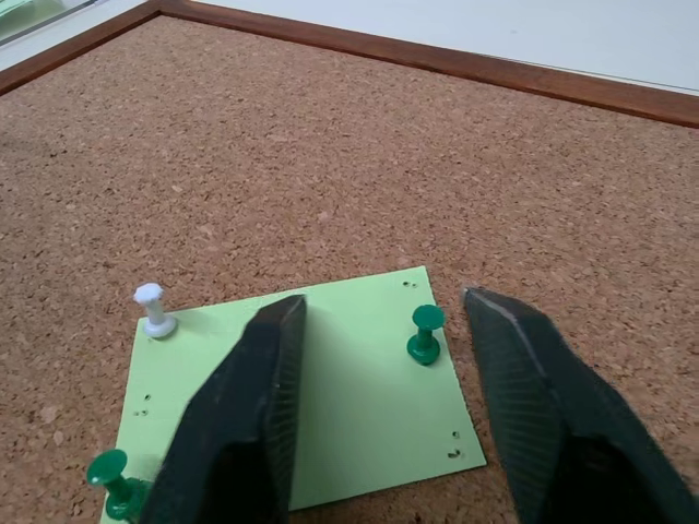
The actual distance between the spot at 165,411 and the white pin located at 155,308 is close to 2.4 centimeters.
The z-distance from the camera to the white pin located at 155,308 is 10.2 centimeters.
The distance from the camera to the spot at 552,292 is 10.8 centimeters.
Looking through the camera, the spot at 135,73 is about 20.2 centimeters away.
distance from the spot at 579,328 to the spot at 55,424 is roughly 12.3 centimeters
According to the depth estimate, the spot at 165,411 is 9.5 centimeters from the camera.
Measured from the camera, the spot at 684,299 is 10.4 centimeters away.
